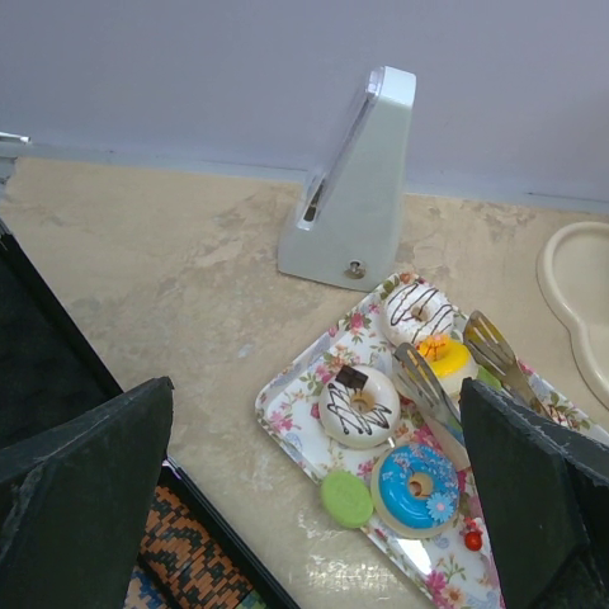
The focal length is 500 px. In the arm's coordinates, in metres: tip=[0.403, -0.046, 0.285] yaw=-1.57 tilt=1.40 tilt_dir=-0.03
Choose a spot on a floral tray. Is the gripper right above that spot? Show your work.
Floral tray: pixel (456, 576)
Spot straight below the gripper: (277, 526)
Offset right in the image ~ 0.137 m
Offset up in the image ~ -0.034 m
Image right, in the arm's axes = (cos(yaw), sin(yaw)) = (cos(-1.57), sin(-1.57)) = (0.001, -1.000)
Image up, in the arm's axes = (-sin(yaw), cos(yaw)) = (1.000, 0.001)
Move = offset right * image right + offset up * image up = 0.137 * (0.001, -1.000) + (-0.034) * (1.000, 0.001) = (-0.034, -0.137) m
New position = tip + move = (0.403, -0.046) + (-0.034, -0.137) = (0.369, -0.183) m
Length of the move = sqrt((-0.034)**2 + (-0.137)**2) = 0.141 m
Lined up (within 0.02 m)? 0.141 >= 0.02, so no
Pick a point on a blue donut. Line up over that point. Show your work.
Blue donut: pixel (416, 513)
Spot straight below the gripper: (277, 526)
Offset right in the image ~ 0.099 m
Offset up in the image ~ 0.005 m
Image right, in the arm's axes = (cos(yaw), sin(yaw)) = (cos(-1.57), sin(-1.57)) = (0.001, -1.000)
Image up, in the arm's axes = (-sin(yaw), cos(yaw)) = (1.000, 0.001)
Move = offset right * image right + offset up * image up = 0.099 * (0.001, -1.000) + 0.005 * (1.000, 0.001) = (0.005, -0.099) m
New position = tip + move = (0.403, -0.046) + (0.005, -0.099) = (0.408, -0.145) m
Length of the move = sqrt(0.005**2 + (-0.099)**2) = 0.099 m
Lined up before moving (within 0.02 m)? 0.099 >= 0.02, so no
